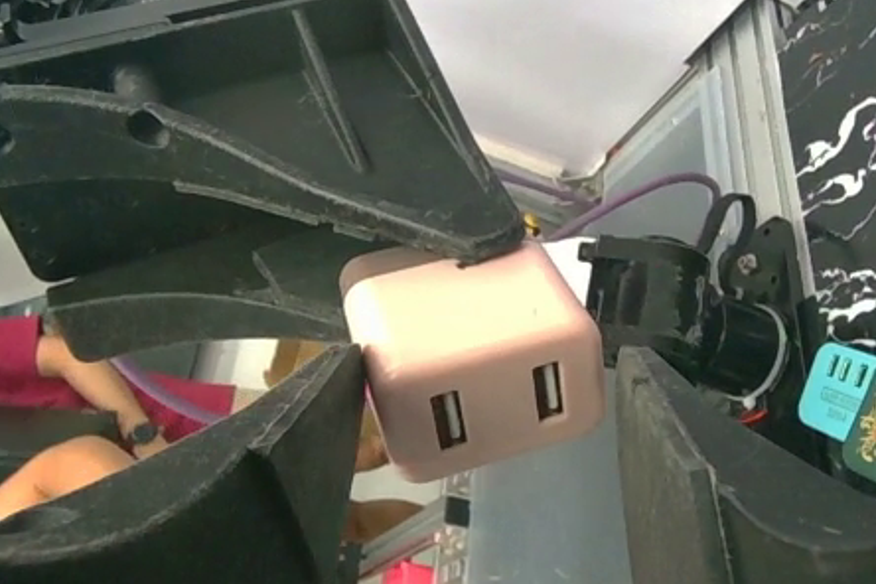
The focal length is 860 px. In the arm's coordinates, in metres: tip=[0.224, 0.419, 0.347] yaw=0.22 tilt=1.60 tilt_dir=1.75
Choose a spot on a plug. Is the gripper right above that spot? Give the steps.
Plug: at (474, 336)
Spot straight below the gripper: (567, 390)
Offset right in the image ≈ 0.004 m
Offset up in the image ≈ 0.002 m
Image right, in the arm's axes = (cos(yaw), sin(yaw)) = (cos(0.22), sin(0.22)) = (0.976, 0.218)
Image up, in the arm's axes = (-sin(yaw), cos(yaw)) = (-0.218, 0.976)
Move = offset right × image right + offset up × image up = 0.004 × (0.976, 0.218) + 0.002 × (-0.218, 0.976) = (0.003, 0.003) m
Goal = tip + move = (0.224, 0.419) + (0.003, 0.003) = (0.227, 0.422) m
Length of the move = √(0.003² + 0.003²) = 0.004 m
Lined up (within 0.02 m)? 0.004 < 0.02, so yes
